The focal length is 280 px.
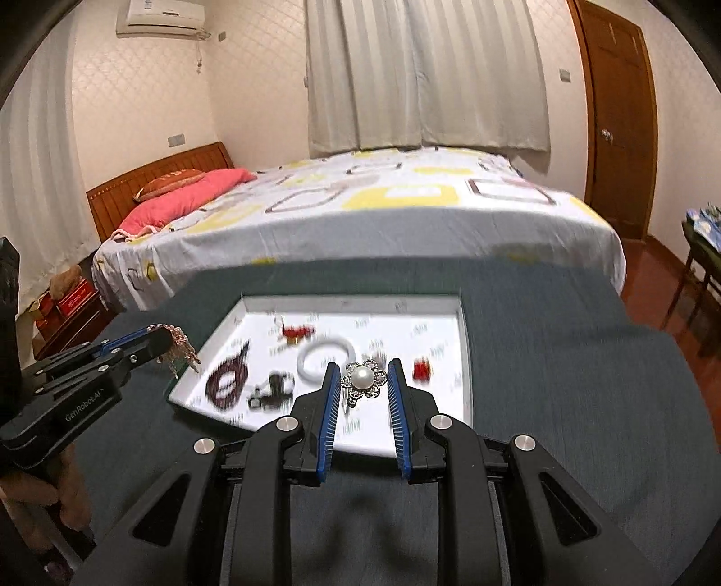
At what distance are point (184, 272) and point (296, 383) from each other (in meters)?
0.677

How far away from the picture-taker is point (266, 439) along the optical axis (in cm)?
6.8

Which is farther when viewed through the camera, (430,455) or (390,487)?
(390,487)

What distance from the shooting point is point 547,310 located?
33.6 cm

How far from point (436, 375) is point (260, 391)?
19.6cm

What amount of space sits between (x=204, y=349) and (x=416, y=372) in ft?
0.904

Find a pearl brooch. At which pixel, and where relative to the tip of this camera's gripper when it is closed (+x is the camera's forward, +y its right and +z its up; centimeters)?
[363, 377], offset (-0.6, -0.1, 0.2)

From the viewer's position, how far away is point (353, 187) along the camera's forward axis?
765 mm

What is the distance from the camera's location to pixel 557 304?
1.130ft

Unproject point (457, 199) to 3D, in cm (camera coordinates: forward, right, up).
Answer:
(53.2, 19.6, 21.9)

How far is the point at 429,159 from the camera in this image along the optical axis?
3.836 feet

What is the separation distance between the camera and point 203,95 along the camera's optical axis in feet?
5.004

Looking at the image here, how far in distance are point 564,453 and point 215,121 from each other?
8.993 feet

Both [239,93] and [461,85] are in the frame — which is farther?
[239,93]

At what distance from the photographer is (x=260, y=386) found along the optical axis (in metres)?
0.294

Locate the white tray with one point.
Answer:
(444,406)

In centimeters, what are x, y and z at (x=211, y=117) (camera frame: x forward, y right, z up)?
(170.2, -131.4, 158.3)

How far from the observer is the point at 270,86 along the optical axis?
1541mm

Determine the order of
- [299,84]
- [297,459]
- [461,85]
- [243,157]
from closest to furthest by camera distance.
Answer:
1. [297,459]
2. [461,85]
3. [299,84]
4. [243,157]
